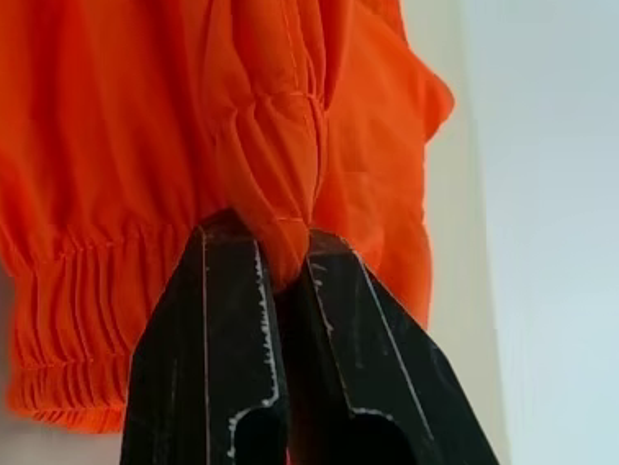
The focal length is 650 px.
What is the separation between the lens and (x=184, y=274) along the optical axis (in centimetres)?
6.9

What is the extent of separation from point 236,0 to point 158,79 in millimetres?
24

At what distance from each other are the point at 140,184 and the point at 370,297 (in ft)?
0.151

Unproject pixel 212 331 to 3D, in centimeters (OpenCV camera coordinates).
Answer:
(-1.0, 1.0, 6.3)

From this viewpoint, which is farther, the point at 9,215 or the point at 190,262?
the point at 9,215

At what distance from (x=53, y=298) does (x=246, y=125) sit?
0.179ft

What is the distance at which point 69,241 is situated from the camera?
4.30 inches

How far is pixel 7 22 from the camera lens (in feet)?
0.380

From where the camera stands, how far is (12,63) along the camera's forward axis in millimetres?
115

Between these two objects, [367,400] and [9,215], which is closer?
[367,400]

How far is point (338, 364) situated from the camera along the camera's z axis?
63 mm

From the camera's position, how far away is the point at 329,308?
0.069 meters

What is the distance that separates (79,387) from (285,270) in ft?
0.185

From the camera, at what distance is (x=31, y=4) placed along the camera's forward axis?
11.7 cm

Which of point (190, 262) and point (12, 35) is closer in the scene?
point (190, 262)

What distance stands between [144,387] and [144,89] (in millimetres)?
54

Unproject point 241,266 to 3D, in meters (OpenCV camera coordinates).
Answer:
(-0.007, 0.004, 0.069)

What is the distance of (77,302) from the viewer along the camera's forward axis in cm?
10.8

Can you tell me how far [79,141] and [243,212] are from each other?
0.160ft

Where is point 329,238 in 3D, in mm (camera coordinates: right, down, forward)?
(2, 1, 81)

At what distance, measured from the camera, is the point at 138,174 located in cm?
10.1
